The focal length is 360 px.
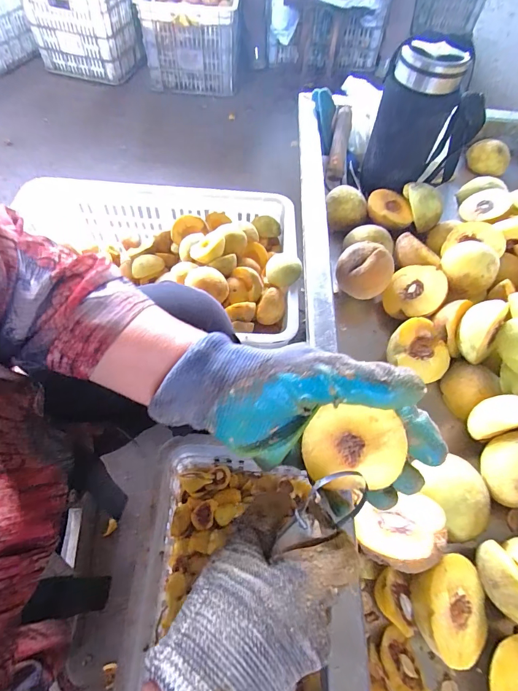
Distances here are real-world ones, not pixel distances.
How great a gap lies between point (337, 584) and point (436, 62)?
19.58 inches

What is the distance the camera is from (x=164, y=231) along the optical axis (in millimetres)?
800

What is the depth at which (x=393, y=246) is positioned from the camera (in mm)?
451

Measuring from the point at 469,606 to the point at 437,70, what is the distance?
1.666 ft

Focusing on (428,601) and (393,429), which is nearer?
(393,429)

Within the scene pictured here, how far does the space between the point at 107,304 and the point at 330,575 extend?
0.20 meters

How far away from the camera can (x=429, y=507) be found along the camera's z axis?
28.0 cm

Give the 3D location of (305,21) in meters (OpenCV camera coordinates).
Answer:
(0.184, -1.283, 1.429)

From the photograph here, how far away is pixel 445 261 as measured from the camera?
16.02 inches

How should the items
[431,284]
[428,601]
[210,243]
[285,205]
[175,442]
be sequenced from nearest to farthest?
[428,601], [431,284], [175,442], [210,243], [285,205]

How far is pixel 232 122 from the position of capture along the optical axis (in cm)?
142.4

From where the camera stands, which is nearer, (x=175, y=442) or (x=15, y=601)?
(x=15, y=601)

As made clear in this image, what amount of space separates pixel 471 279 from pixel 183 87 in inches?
60.00

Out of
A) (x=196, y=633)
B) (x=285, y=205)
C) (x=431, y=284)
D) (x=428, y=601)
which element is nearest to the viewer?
(x=196, y=633)

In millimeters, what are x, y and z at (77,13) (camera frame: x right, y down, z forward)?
(-631, -1157, 1256)

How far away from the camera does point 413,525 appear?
0.879 feet

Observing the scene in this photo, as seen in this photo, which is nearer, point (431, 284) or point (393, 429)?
point (393, 429)

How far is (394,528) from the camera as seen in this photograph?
0.881 ft

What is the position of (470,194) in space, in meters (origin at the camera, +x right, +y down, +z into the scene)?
(0.310, -0.222, 0.528)

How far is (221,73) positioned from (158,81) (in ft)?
0.83

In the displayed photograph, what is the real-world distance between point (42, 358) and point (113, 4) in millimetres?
1669

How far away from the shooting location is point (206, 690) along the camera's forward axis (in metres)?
0.15

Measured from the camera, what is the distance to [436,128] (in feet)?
1.46
